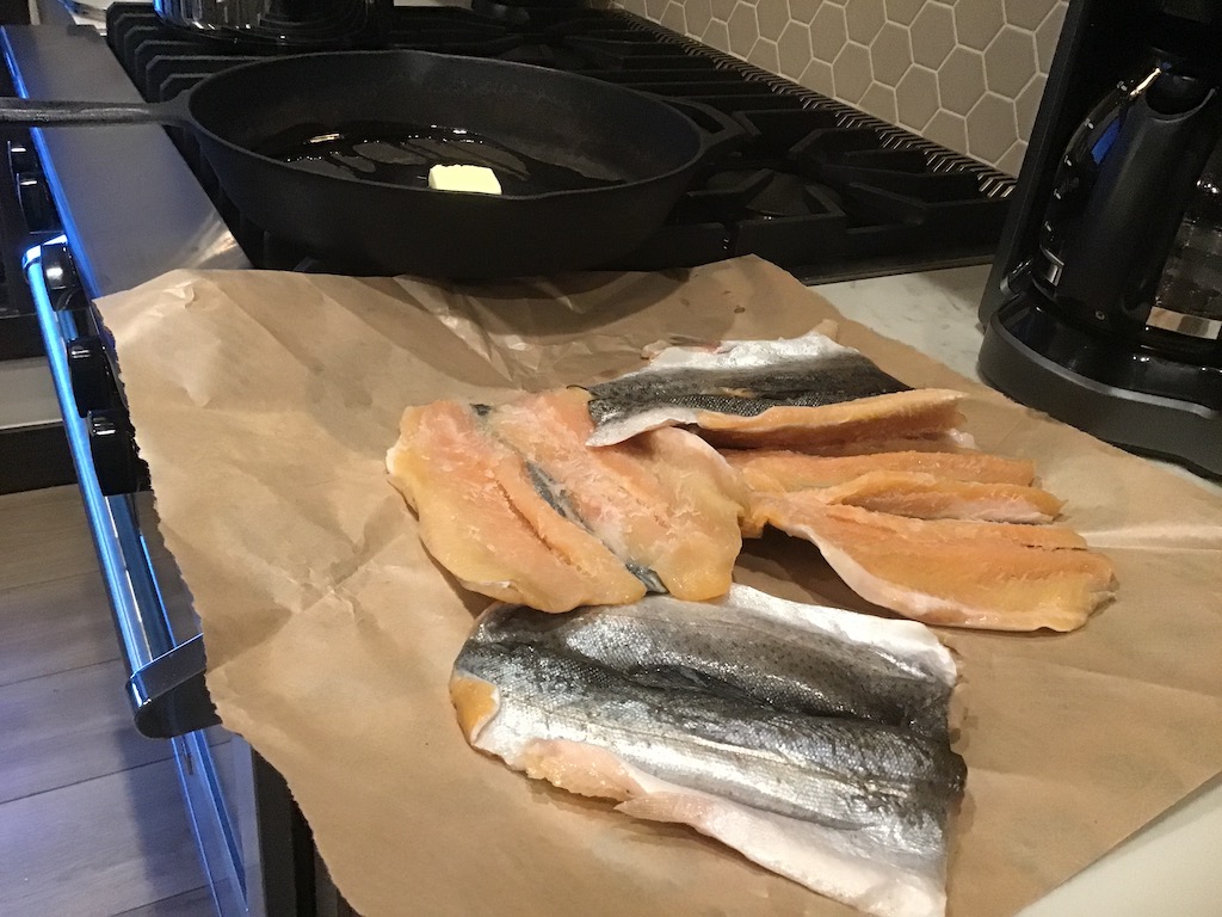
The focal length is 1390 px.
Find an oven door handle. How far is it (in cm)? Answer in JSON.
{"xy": [121, 545], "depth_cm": 87.0}
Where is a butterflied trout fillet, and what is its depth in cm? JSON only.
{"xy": [769, 395], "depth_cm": 78.9}
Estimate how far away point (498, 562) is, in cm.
66.6
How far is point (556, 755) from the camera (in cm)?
59.7
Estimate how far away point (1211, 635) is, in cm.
67.9
